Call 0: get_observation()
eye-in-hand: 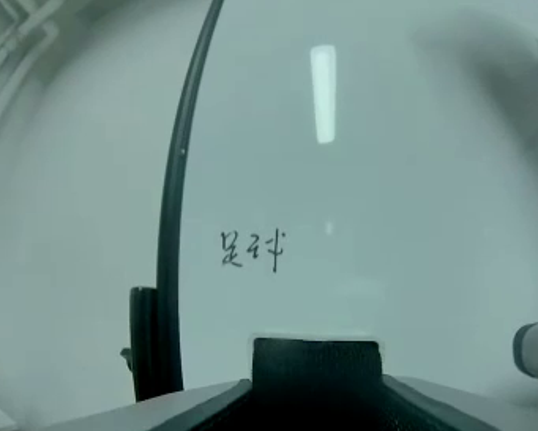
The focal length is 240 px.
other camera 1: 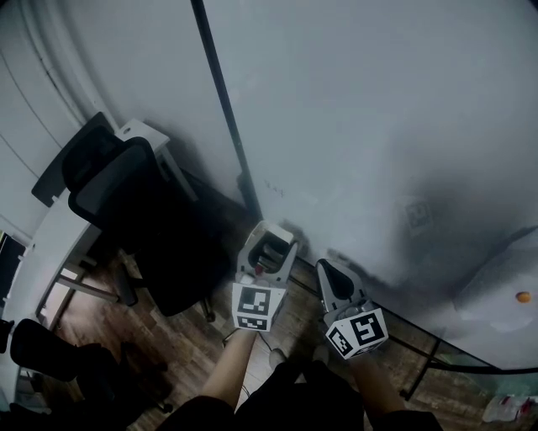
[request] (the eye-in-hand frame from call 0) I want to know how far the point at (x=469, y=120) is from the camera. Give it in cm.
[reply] 16.2 cm
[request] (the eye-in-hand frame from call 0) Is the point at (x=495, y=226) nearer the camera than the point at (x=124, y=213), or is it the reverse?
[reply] The point at (x=495, y=226)
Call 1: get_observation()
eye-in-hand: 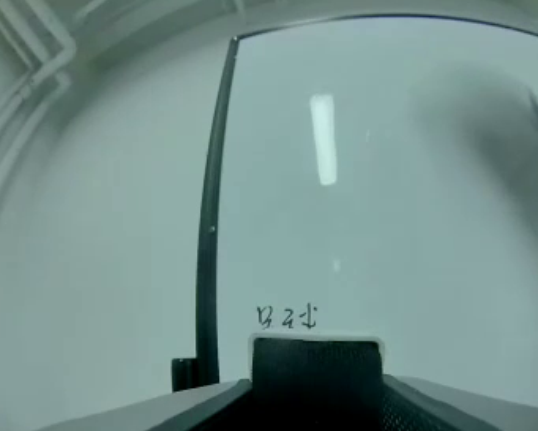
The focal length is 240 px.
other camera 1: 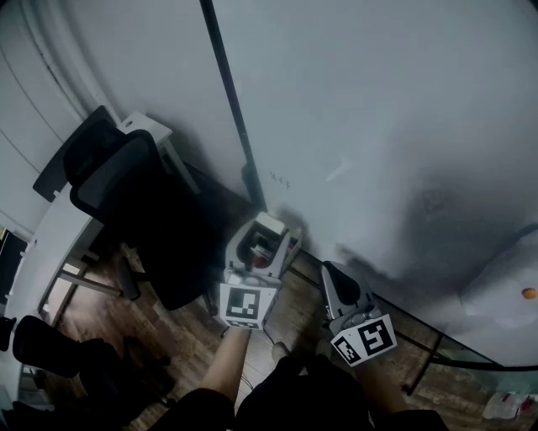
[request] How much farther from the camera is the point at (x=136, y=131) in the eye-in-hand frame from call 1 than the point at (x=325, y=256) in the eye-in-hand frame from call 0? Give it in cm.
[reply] 93.8 cm
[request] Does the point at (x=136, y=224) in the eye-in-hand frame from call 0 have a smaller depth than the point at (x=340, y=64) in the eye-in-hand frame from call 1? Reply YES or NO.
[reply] NO
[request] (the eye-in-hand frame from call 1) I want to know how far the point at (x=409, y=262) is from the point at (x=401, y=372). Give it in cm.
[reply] 8.3 cm
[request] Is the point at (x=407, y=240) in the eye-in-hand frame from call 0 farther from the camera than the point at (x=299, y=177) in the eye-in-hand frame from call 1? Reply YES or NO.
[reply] NO
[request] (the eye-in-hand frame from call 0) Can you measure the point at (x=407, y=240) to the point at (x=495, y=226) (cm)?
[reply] 7.5 cm
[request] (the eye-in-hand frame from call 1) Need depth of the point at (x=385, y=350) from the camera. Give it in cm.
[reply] 13.6 cm
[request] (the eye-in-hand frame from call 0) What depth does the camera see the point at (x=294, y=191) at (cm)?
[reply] 17.1 cm
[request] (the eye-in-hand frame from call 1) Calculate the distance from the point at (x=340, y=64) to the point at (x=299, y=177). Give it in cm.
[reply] 21.6 cm
